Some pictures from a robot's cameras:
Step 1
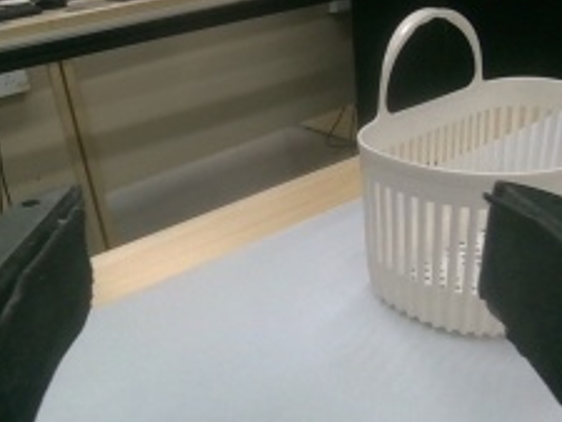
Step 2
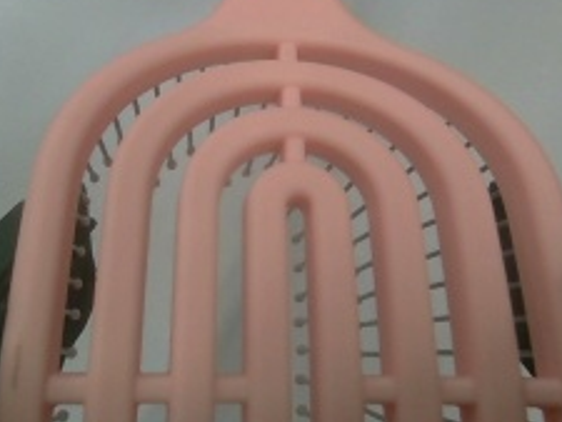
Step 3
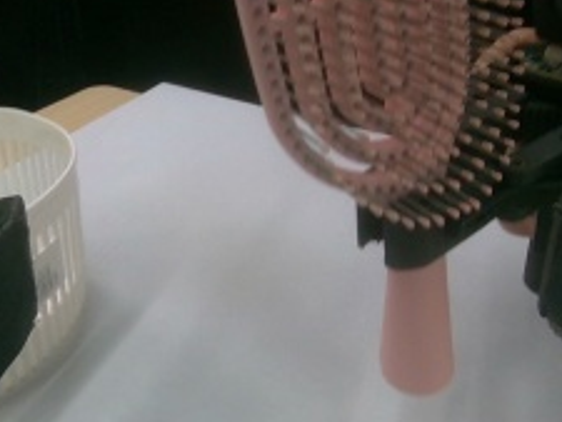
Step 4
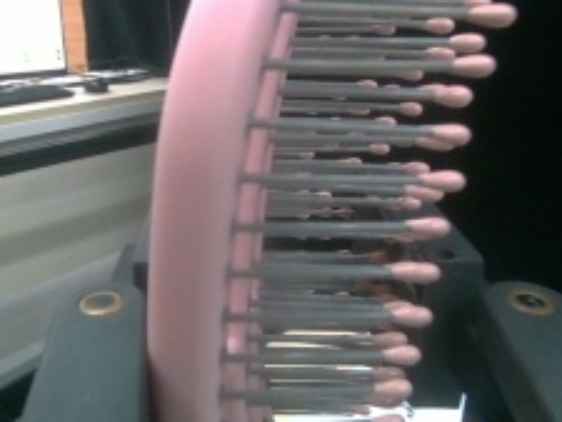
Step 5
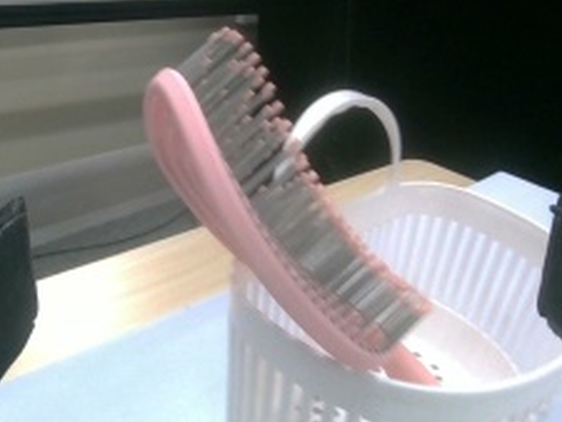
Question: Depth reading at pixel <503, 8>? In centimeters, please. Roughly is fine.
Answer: 125 cm

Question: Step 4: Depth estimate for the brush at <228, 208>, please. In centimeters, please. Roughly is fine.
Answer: 6 cm

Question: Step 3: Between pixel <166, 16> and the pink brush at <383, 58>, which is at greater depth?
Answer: Pixel <166, 16>

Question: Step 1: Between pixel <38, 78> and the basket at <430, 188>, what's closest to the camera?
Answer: The basket at <430, 188>

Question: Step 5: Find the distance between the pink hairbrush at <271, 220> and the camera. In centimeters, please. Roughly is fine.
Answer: 15 cm

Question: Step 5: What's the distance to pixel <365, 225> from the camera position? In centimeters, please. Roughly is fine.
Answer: 28 cm

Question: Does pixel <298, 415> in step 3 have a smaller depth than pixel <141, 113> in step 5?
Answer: Yes

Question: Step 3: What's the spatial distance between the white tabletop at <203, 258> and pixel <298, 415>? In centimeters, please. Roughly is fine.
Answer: 13 cm

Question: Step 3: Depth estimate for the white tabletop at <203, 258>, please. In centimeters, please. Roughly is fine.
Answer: 37 cm

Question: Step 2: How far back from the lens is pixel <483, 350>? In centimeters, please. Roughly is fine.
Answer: 6 cm

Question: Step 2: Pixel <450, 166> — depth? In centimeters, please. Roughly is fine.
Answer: 7 cm

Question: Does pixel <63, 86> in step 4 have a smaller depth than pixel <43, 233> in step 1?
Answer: No

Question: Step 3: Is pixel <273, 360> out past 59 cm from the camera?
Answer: No

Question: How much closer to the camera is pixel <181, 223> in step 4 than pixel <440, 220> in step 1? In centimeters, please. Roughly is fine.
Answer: 21 cm

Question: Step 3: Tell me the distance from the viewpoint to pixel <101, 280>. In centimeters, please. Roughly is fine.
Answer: 34 cm

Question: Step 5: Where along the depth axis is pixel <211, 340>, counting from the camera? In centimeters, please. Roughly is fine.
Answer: 32 cm

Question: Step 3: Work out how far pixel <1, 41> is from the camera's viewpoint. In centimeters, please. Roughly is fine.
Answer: 126 cm

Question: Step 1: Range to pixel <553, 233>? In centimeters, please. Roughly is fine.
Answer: 8 cm

